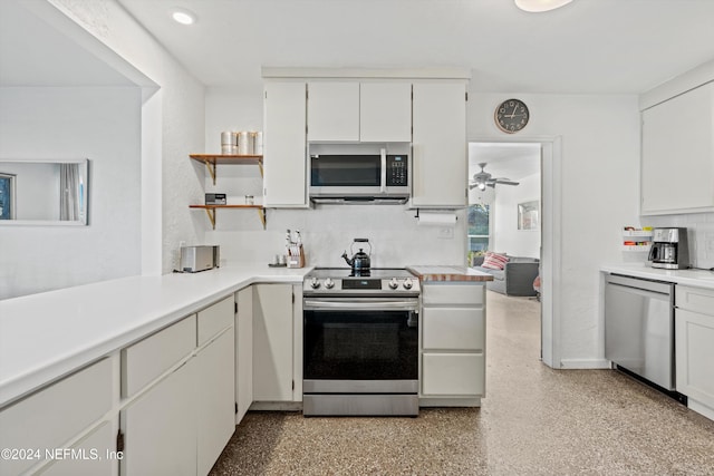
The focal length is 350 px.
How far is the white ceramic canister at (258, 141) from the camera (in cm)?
285.0
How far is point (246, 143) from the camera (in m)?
2.850
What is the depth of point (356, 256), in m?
2.820
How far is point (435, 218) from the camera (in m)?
2.928
